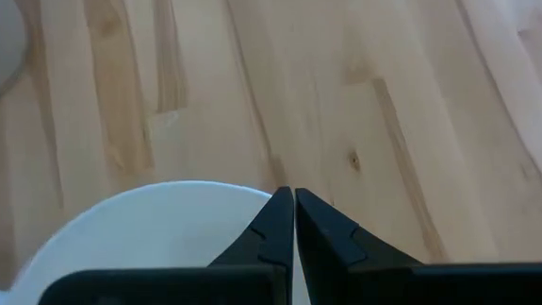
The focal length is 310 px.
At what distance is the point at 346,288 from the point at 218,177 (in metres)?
0.217

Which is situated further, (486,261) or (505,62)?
(505,62)

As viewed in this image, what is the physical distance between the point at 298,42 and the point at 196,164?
0.147m

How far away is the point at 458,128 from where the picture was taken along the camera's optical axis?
10.51 inches

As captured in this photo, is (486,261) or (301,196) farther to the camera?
(486,261)

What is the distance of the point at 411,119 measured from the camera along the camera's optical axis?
0.270 meters

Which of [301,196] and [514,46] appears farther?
[514,46]

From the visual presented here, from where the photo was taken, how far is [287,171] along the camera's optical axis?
0.267 metres

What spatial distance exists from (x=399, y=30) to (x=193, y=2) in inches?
7.84

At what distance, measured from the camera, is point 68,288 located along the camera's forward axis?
34mm

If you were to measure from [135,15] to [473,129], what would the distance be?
1.093ft

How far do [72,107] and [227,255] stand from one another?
11.50 inches

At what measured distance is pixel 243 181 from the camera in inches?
10.52

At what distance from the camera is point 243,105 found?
0.279 metres

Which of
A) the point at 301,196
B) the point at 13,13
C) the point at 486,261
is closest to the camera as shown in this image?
the point at 301,196

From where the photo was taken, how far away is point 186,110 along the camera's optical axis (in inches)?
11.04

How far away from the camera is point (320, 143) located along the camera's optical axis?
0.886 feet

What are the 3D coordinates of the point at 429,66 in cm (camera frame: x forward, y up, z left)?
(27.8, 7.8, -14.4)

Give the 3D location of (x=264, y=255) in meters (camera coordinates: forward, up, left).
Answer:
(0.062, -0.021, 0.001)

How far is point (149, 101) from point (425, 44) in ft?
0.855

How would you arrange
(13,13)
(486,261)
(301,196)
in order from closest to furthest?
(301,196), (486,261), (13,13)

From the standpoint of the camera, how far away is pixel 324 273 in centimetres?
7.4

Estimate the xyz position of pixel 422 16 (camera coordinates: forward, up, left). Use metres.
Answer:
(0.286, 0.128, -0.143)
